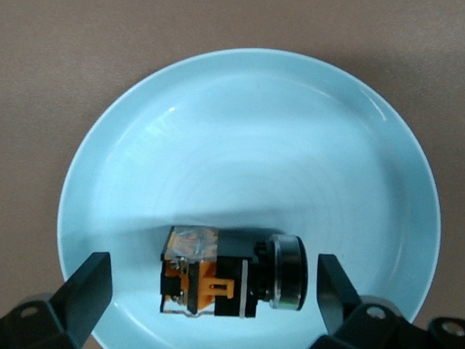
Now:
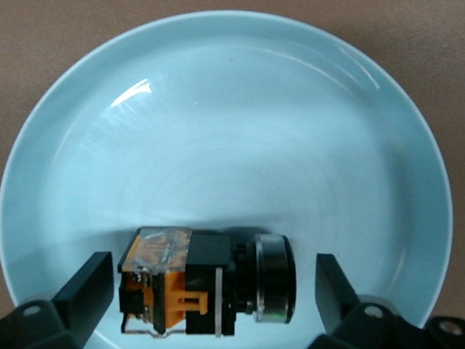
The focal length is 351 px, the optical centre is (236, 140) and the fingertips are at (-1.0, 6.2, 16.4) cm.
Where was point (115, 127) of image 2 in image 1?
[157, 139]
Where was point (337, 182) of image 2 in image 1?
[342, 190]
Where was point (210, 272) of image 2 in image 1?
[238, 262]
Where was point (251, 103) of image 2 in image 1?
[272, 122]
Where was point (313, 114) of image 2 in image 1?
[322, 131]
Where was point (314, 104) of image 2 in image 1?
[324, 123]
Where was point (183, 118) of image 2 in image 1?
[214, 133]
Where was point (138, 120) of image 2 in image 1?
[177, 133]
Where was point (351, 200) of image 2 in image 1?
[354, 205]
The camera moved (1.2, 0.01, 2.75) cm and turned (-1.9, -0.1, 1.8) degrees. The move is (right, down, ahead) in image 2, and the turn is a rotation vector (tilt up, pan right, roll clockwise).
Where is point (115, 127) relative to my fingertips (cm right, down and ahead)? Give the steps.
Match in image 1: (157, 139)
Lens distortion: small
With the camera's turn undone = (157, 139) rotated by (1.9, 0.1, -1.8) degrees = (157, 130)
Shift in x = 157 − 115 = 42 px
Pixels from centre = 157 − 236 = -79 px
Depth = (focal length × move right − pixels from centre × move ahead) ÷ shift = (351 × 1.2 − (-79) × 2.75) ÷ 42 = (421.2 − (-217.25)) ÷ 42 = 638.45 ÷ 42 = 15.2 cm
Right of the camera = (x − centre x) × depth ÷ focal length = (115 − 236) × 15.2 ÷ 351 = -5.2 cm
Down from the camera = (y − centre y) × depth ÷ focal length = (127 − 140) × 15.2 ÷ 351 = -0.6 cm
From the fingertips = (right, down, depth) − fingertips = (-5.2, -0.6, 15.2) − (-1.0, 6.2, 16.4) = (-4.2, -6.8, -1.2) cm
Between the fingers? no
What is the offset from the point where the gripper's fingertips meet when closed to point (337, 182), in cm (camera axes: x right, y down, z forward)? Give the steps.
Match in image 1: (342, 190)
Lens distortion: small
With the camera's turn undone = (342, 190) rotated by (1.9, 0.1, -1.8) degrees = (344, 175)
Shift in x = 344 − 337 = 7 px, too small to triangulate
Estimated depth ≈ 15.3 cm
Right of the camera = (x − centre x) × depth ÷ focal length = (337 − 236) × 15.3 ÷ 351 = 4.4 cm
Down from the camera = (y − centre y) × depth ÷ focal length = (182 − 140) × 15.3 ÷ 351 = 1.8 cm
From the fingertips = (right, down, depth) − fingertips = (4.4, 1.8, 15.3) − (-1.0, 6.2, 16.4) = (5.4, -4.4, -1.1) cm
Between the fingers? no
